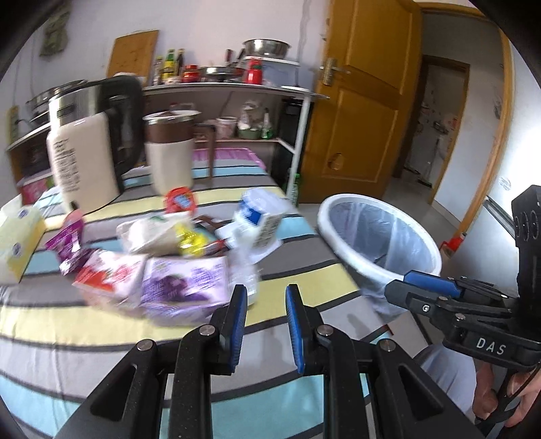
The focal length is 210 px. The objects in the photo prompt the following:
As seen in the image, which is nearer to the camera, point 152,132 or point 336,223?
point 152,132

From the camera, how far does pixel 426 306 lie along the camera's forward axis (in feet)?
0.332

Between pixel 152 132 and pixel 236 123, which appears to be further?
pixel 236 123

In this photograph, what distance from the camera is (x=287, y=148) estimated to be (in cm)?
118.9

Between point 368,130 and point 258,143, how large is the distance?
2.458 ft

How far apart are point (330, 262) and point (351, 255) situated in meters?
0.033

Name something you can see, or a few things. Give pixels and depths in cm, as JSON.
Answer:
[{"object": "striped table", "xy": [304, 280], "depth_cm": 22.1}]

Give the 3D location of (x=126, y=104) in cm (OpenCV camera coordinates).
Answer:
(-23.3, -21.7, 23.1)

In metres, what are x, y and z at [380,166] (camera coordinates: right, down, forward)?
(0.855, -0.528, 1.360)

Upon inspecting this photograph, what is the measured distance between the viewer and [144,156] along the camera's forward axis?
0.299m

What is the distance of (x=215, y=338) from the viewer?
0.240 feet

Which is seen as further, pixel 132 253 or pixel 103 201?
pixel 103 201

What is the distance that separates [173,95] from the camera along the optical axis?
0.934 metres

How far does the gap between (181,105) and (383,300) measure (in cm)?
126.2

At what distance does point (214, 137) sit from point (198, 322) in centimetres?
26.0

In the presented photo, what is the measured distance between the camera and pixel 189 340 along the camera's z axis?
0.224ft

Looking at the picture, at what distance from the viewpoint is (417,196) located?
6.918ft

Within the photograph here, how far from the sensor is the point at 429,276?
0.471ft
